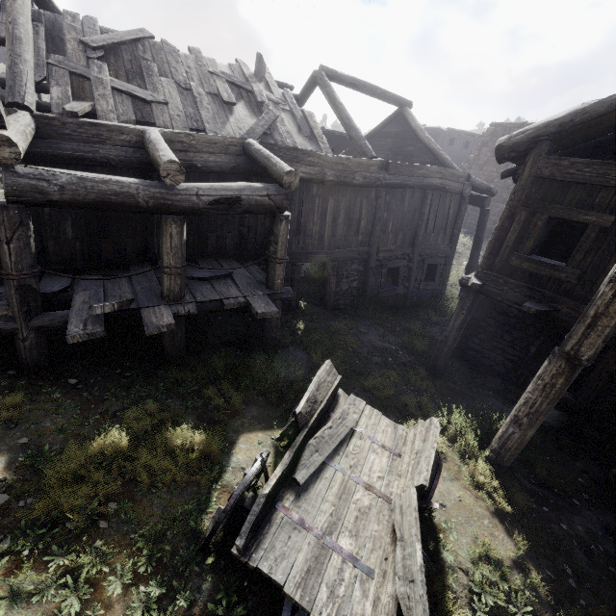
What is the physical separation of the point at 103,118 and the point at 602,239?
10789 mm

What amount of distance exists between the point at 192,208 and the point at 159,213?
0.57 meters

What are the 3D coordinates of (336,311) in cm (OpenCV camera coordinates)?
(106, 13, 1154)

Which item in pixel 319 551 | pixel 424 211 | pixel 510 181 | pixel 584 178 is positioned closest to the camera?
pixel 319 551

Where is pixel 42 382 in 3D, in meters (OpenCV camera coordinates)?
(-4.33, 1.22, 5.03)

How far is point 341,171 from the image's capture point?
9531 mm

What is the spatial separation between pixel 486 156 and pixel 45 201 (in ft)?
116

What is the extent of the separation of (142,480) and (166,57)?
10967 millimetres

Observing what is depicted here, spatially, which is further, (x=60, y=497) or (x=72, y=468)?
(x=72, y=468)

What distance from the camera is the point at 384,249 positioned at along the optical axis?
11.7 meters

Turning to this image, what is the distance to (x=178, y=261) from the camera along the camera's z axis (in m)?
5.99

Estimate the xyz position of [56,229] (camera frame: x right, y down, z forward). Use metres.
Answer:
(-5.41, -1.69, 6.62)

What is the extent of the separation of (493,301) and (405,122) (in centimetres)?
1011

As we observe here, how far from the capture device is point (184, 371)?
252 inches

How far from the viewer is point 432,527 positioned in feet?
15.1

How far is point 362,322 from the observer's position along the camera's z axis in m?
11.2

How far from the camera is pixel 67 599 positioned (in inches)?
116

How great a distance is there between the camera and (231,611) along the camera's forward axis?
315 cm

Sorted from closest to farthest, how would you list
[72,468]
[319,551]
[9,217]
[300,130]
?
[319,551] < [72,468] < [9,217] < [300,130]

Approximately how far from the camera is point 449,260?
14070mm

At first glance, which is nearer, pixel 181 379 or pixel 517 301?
pixel 181 379

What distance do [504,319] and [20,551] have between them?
11.3 meters

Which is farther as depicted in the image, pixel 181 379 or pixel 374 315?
pixel 374 315
